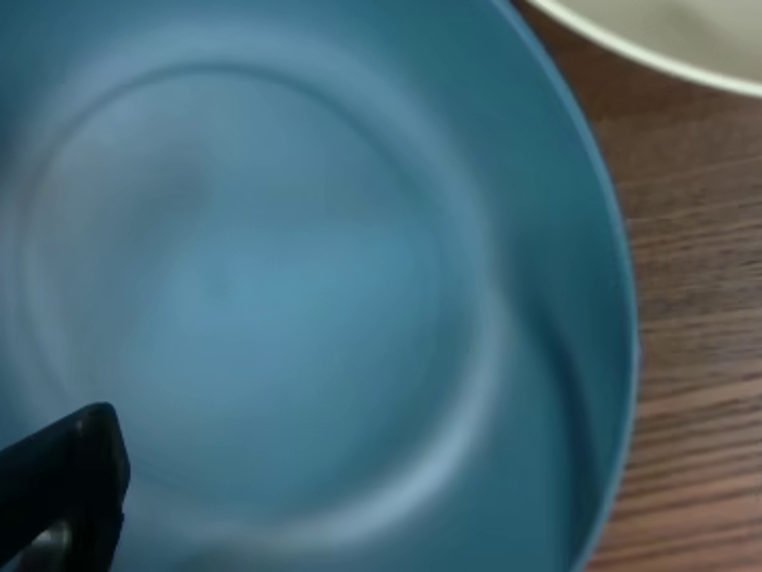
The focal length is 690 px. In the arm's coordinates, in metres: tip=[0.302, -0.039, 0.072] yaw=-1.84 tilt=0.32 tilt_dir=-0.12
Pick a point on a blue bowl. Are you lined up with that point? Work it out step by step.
Blue bowl: pixel (205, 194)
Where the gripper would land: (480, 291)
Gap right in the image ~ -0.073 m
Gap up in the image ~ 0.024 m
Image right, in the arm's axes = (cos(yaw), sin(yaw)) = (cos(-1.84), sin(-1.84)) = (-0.266, -0.964)
Image up, in the arm's axes = (-sin(yaw), cos(yaw)) = (0.964, -0.266)
Move = gap right * image right + gap up * image up = -0.073 * (-0.266, -0.964) + 0.024 * (0.964, -0.266) = (0.043, 0.064) m
Goal = tip + move = (0.302, -0.039) + (0.043, 0.064) = (0.345, 0.025) m
Distance to move = sqrt(0.043**2 + 0.064**2) = 0.077 m
Lined up (within 0.02 m)? 0.077 >= 0.02, so no
